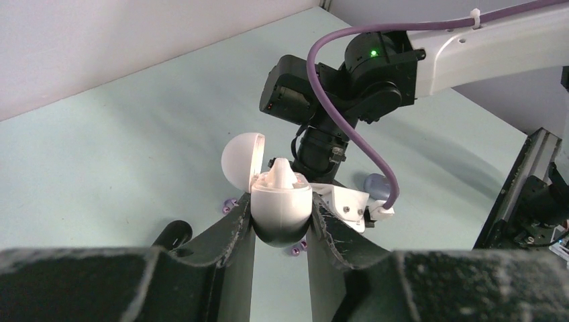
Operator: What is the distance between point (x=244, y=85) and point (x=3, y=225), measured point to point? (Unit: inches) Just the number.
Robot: 18.1
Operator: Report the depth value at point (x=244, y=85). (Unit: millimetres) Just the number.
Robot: 637
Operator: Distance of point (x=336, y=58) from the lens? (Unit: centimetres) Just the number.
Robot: 76.5
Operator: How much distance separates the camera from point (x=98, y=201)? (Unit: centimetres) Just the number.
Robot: 42.7
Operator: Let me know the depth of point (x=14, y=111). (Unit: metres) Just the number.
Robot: 0.492
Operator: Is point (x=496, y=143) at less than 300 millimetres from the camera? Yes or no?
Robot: no
